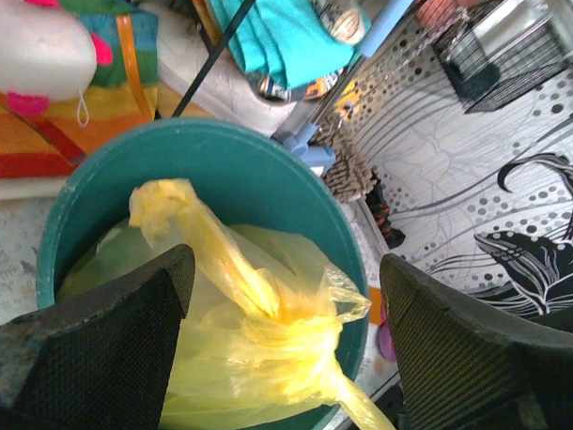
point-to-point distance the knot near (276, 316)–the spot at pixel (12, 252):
39cm
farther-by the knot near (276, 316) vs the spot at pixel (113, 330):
10cm
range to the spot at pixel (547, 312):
67cm
